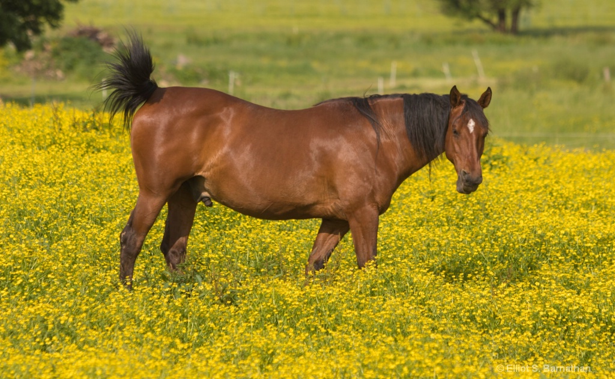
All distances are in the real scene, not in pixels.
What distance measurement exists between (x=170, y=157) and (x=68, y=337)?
10.4 ft

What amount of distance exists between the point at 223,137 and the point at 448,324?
3375mm

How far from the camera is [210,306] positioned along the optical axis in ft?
42.2

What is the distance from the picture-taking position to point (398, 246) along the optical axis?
1659 cm

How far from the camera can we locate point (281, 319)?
12359 millimetres

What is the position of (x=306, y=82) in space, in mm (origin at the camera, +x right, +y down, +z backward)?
(-45, -5337, -73000)

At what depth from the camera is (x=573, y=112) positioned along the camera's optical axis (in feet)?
146

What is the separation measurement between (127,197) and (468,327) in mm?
6704

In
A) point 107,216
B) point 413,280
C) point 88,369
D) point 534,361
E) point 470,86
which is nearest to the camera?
point 88,369

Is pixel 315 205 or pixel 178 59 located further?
pixel 178 59

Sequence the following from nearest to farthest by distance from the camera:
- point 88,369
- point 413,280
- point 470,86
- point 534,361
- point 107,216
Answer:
point 88,369
point 534,361
point 413,280
point 107,216
point 470,86

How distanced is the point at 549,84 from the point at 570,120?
14.7 metres

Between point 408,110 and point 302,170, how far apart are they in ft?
3.84

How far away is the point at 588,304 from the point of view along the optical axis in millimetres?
12883

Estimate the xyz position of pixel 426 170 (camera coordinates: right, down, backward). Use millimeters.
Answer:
(1976, -309, -24234)

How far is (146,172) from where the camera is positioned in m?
14.0

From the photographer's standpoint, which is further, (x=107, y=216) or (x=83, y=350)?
(x=107, y=216)

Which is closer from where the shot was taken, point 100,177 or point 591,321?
point 591,321

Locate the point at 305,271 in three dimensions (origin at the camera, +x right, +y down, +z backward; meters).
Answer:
(-0.02, 0.82, -14.59)

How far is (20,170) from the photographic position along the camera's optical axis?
20.0 meters

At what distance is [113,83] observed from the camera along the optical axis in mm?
14055

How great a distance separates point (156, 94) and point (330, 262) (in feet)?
7.73

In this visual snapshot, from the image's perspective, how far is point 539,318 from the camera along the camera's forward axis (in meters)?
12.7
